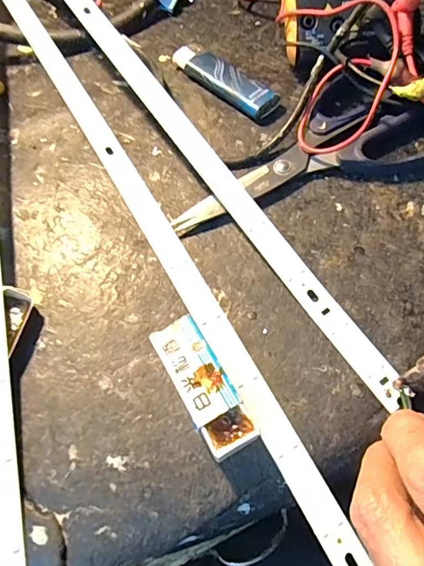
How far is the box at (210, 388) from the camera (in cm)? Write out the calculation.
Opposite edges: (169, 324), (237, 450)
Actual span ≈ 6.4 cm
Span in the image = √((237 - 169)² + (450 - 324)²) = 143 px
Focal length ≈ 440 px
Depth = focal length × actual span / span in the image = 440 × 6.4 / 143 = 19.7 cm
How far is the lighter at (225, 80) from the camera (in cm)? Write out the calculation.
Opposite edges: (178, 49), (274, 113)
Actual span ≈ 7.8 cm
Span in the image = √((274 - 178)² + (113 - 49)²) = 115 px
Depth = focal length × actual span / span in the image = 440 × 7.8 / 115 = 29.8 cm
